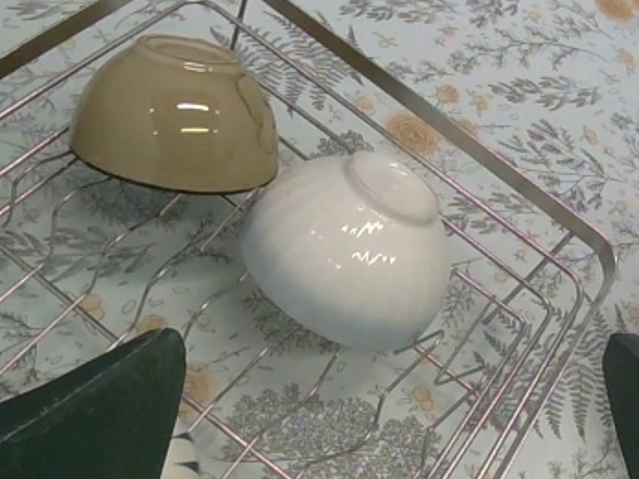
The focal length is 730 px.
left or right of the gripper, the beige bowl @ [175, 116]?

Left

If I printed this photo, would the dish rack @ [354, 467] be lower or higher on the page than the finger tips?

Lower

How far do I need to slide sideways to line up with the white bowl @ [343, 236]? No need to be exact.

3 centimetres left

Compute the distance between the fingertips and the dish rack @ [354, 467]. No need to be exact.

~28 centimetres

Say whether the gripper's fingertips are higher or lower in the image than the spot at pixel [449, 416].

Higher

